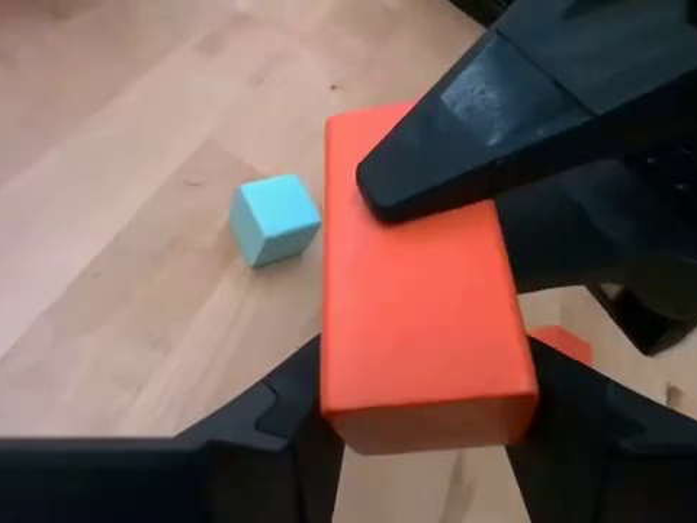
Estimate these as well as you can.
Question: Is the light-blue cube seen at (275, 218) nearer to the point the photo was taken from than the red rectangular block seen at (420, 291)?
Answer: No.

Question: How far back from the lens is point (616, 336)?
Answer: Approximately 30.9 cm.

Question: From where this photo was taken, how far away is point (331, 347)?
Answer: Approximately 7.3 cm.

